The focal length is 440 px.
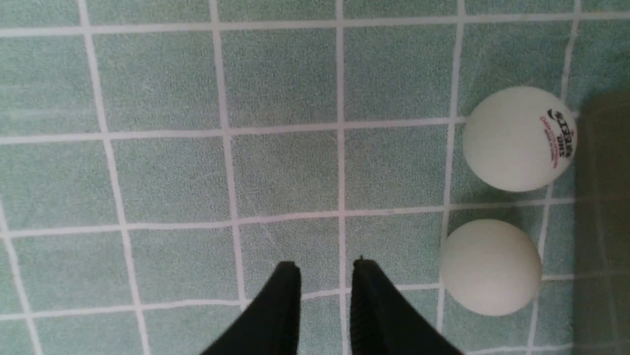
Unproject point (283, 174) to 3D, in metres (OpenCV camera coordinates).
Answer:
(-0.014, -0.004, 0.187)

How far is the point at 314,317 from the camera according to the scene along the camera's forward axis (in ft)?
0.69

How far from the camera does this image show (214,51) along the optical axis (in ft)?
0.56

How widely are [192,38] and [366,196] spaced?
9.5 cm

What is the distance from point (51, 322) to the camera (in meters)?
0.20

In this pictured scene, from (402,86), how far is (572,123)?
6.3cm

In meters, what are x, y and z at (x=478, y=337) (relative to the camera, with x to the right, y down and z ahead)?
(0.080, 0.077, 0.222)

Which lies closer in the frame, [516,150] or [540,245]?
[516,150]

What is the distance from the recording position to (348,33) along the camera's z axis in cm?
17.2

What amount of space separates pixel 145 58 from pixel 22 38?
1.72 inches

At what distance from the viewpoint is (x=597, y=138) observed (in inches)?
7.63

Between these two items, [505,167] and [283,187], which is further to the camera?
[283,187]

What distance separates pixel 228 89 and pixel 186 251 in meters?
0.07

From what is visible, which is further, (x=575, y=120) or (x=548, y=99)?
(x=575, y=120)

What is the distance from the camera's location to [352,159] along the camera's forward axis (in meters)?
0.19

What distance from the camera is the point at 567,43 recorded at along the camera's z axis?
18.0 centimetres

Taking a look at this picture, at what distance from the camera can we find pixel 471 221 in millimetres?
202
